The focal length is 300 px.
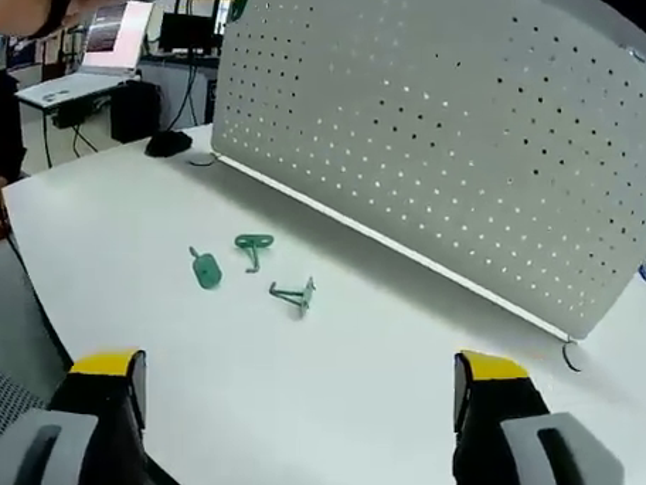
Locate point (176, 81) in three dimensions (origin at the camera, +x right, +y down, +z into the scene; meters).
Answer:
(-1.149, -1.266, 1.916)

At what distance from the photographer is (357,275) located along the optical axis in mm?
349

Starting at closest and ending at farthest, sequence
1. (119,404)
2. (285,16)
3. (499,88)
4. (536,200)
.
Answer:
(119,404) → (499,88) → (536,200) → (285,16)

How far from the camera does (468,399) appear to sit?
8.0 cm

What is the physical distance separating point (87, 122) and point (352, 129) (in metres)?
3.536

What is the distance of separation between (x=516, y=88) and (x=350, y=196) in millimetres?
263

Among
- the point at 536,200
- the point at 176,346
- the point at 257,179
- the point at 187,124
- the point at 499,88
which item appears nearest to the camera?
the point at 176,346

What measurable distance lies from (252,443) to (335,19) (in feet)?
1.479

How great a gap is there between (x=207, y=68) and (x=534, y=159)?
233.5 centimetres

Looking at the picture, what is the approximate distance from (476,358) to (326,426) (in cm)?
14.8

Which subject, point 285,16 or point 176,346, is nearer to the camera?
point 176,346

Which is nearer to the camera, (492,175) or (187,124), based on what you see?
(492,175)

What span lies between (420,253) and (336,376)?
0.727ft

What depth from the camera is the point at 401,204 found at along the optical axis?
380mm

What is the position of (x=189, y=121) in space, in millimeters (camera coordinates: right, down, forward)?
(-1051, -950, 2057)

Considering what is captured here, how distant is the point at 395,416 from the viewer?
0.215 m

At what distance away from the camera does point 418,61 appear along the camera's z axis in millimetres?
287

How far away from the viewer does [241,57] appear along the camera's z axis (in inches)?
15.63

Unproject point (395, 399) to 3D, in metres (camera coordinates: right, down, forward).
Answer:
(0.065, 0.135, 0.228)

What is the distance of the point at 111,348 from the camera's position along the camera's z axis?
19.2cm

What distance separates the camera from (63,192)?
1.052 feet

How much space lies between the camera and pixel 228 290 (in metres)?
0.284

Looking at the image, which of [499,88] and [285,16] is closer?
[499,88]
